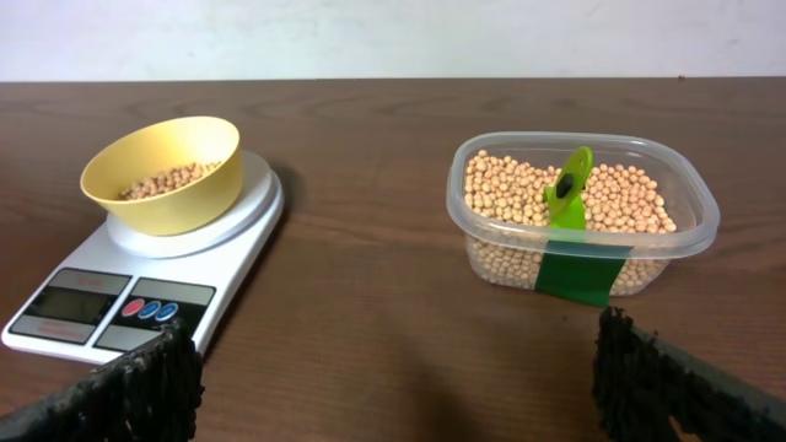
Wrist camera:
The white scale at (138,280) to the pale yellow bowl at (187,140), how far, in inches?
Roughly 5 in.
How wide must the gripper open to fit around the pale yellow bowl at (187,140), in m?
Roughly 0.11 m.
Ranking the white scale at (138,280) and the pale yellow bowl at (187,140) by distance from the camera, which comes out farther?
The pale yellow bowl.
